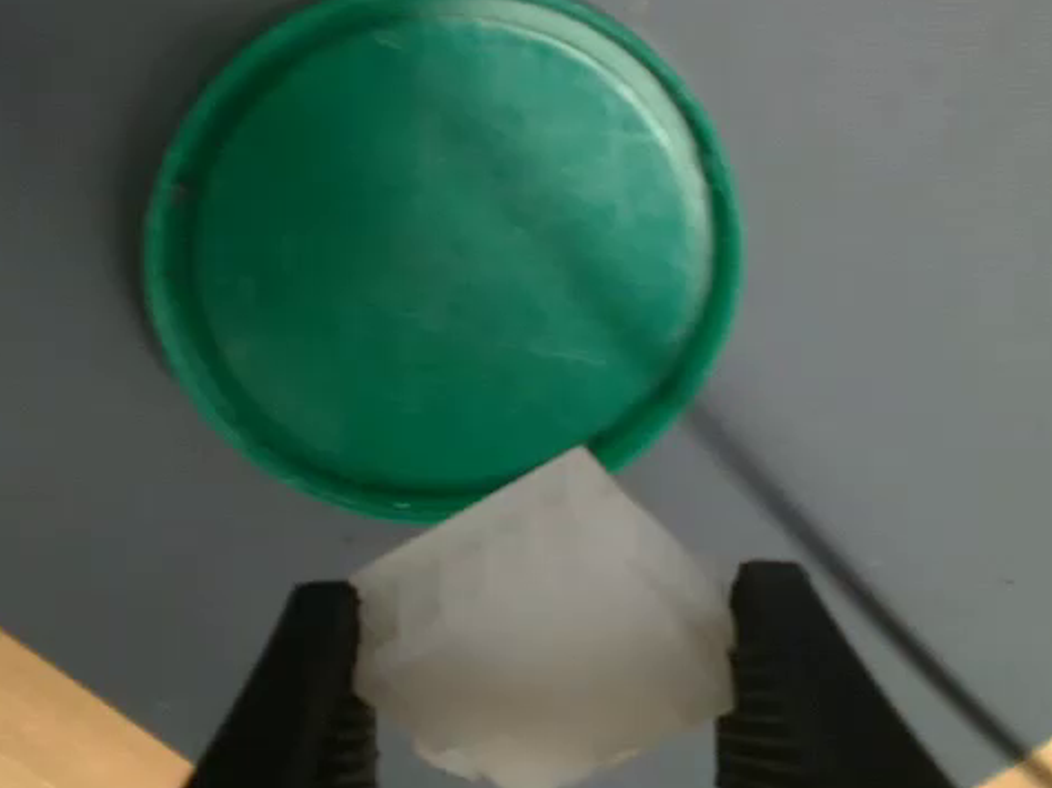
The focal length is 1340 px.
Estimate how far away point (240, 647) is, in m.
0.234
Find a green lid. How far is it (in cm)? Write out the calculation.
Pixel: (444, 218)
Endpoints: (157, 326), (720, 155)
Size in pixels = sqrt((720 - 157)^2 + (326 - 155)^2) = 588 px
Real size: about 8.6 cm
Distance from the camera = focal length * real size / size in pixels = 1340 * 8.6 / 588 = 19.6 cm
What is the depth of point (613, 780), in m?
0.253
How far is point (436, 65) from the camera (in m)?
0.188
